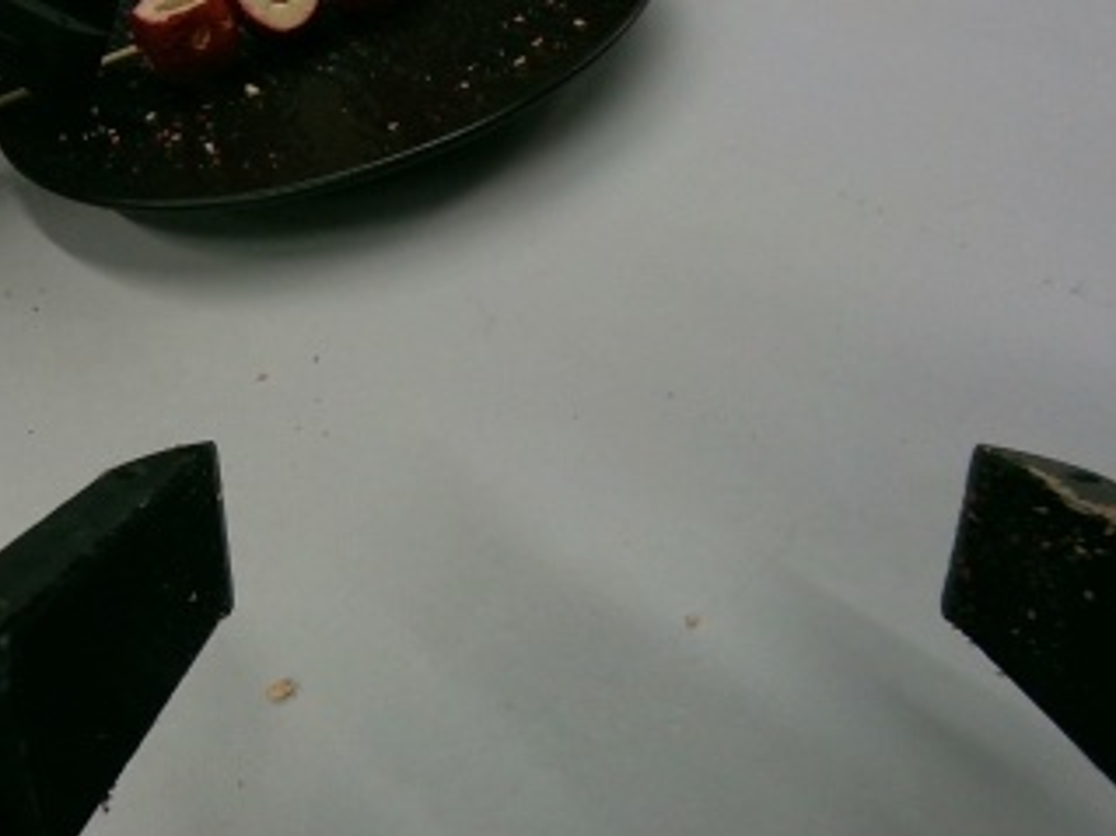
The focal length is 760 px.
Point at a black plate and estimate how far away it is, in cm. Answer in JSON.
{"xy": [337, 106], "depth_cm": 21.8}
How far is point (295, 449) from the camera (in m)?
0.158
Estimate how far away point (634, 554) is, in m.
0.132
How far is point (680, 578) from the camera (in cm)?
12.7
